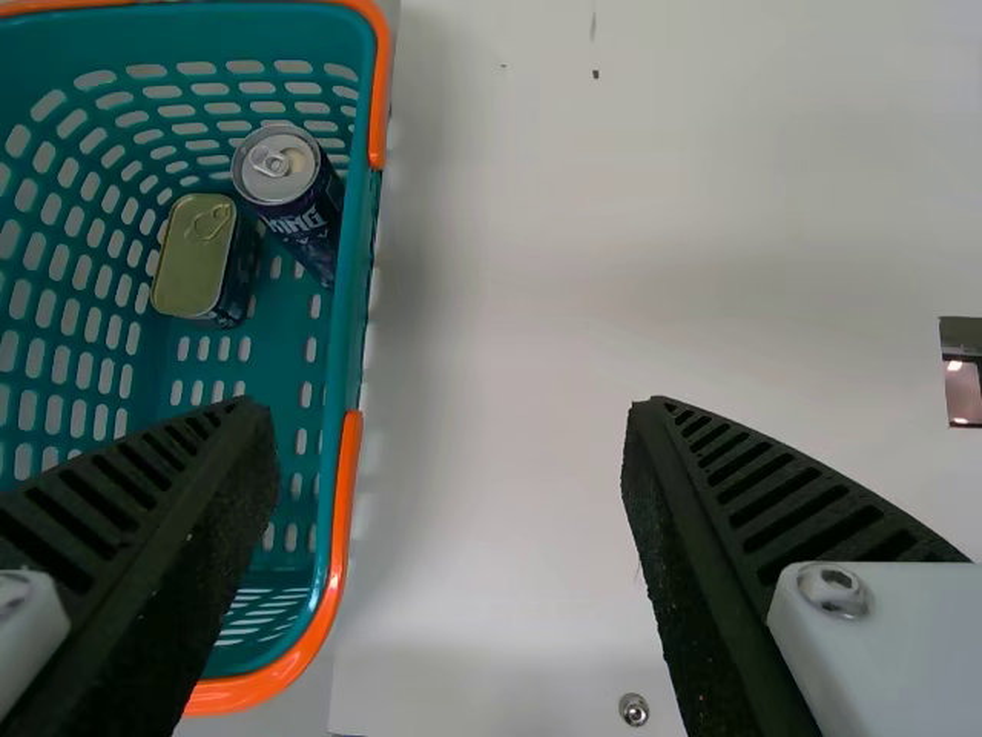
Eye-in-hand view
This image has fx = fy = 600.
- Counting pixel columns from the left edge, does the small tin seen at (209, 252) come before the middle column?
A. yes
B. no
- A
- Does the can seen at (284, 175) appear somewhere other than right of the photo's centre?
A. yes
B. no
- A
